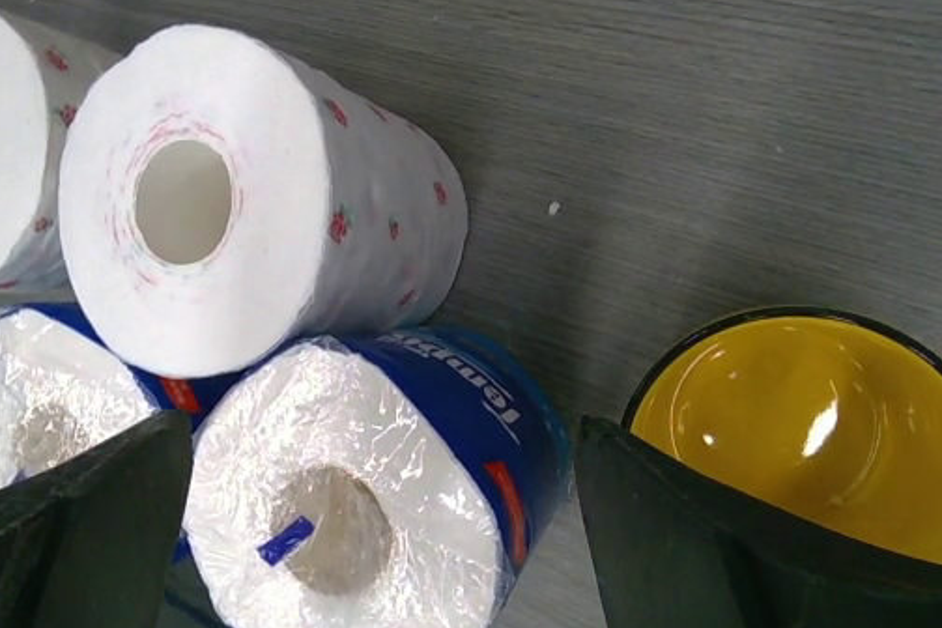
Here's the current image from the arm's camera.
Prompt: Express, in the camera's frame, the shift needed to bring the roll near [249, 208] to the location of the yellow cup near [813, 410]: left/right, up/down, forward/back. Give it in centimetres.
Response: Right: 18.8 centimetres, down: 6.2 centimetres, forward: 3.9 centimetres

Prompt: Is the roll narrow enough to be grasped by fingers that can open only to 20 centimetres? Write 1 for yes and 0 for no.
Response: 1

